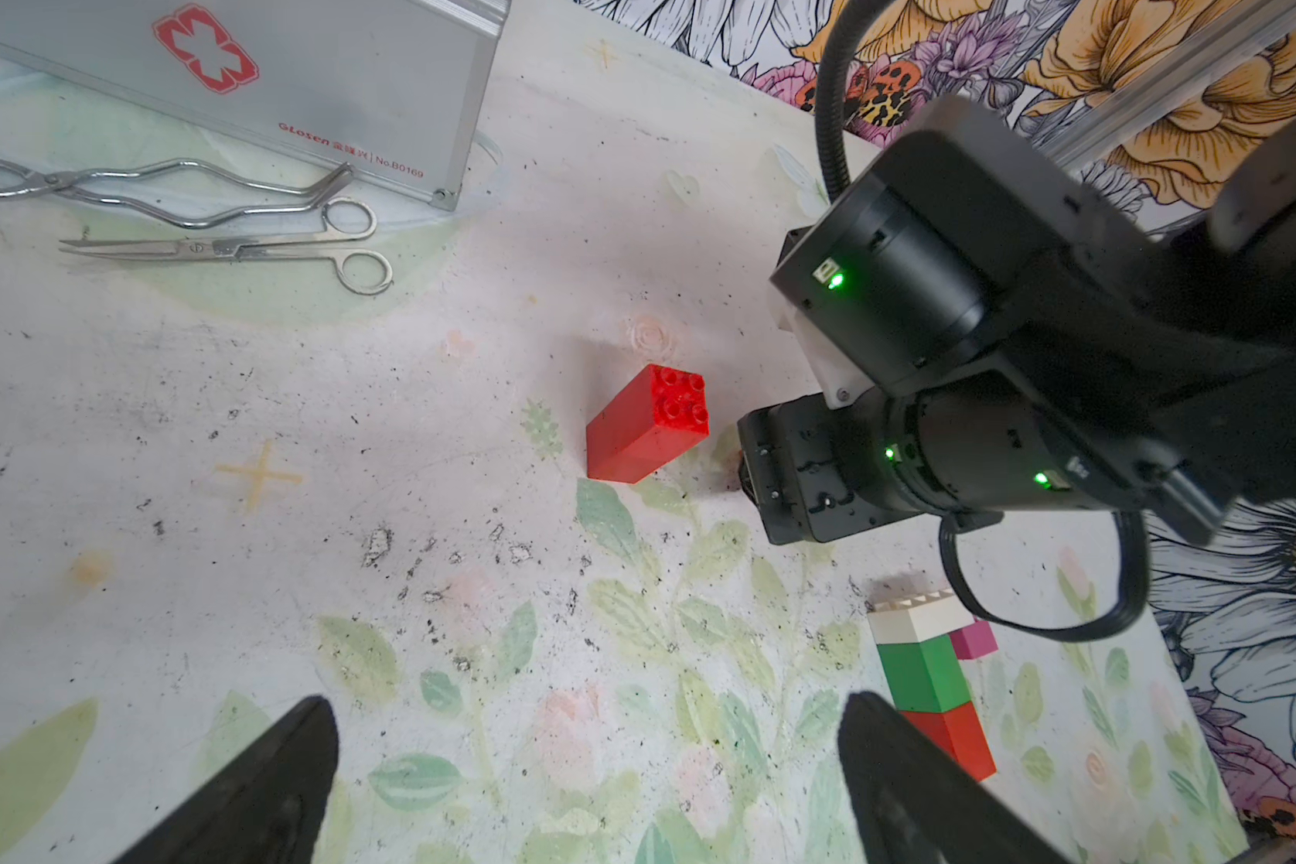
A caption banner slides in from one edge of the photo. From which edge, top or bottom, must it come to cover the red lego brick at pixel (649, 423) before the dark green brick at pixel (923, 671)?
Top
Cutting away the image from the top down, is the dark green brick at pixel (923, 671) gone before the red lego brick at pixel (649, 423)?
No
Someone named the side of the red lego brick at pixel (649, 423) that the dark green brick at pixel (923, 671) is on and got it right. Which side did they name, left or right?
Right
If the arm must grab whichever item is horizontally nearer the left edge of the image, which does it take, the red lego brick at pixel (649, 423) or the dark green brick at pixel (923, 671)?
The red lego brick
